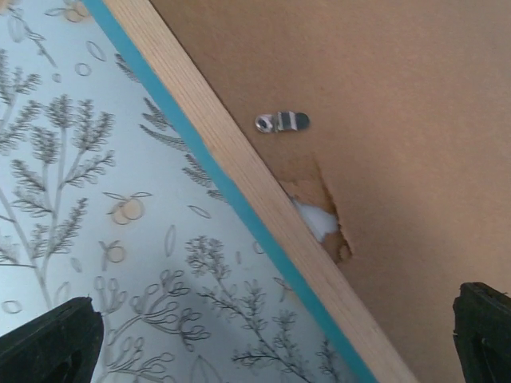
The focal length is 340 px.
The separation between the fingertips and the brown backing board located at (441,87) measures 18.4 cm.
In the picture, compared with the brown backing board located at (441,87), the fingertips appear lower.
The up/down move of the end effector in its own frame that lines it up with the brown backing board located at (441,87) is 4.2 cm up.
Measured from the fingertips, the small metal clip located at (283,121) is 10.5 cm away.
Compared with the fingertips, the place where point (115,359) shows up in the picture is lower.
